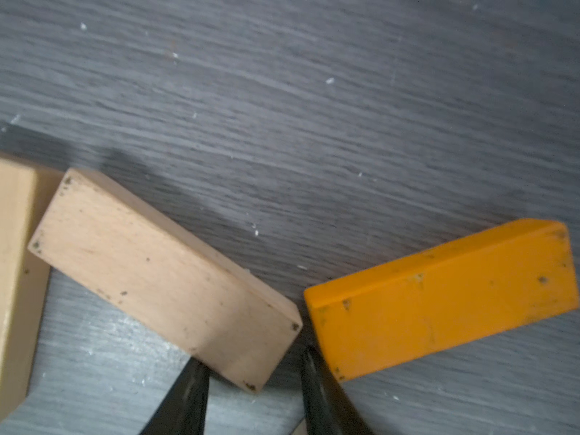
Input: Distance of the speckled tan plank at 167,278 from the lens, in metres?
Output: 0.073 metres
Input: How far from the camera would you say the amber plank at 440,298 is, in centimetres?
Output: 8.7 centimetres
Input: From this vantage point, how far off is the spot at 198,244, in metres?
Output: 0.081 metres
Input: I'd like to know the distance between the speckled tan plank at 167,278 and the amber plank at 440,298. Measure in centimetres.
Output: 9.0 centimetres
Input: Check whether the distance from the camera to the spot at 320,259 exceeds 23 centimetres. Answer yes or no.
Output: No
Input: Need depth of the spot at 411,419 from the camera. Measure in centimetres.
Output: 10.5 centimetres
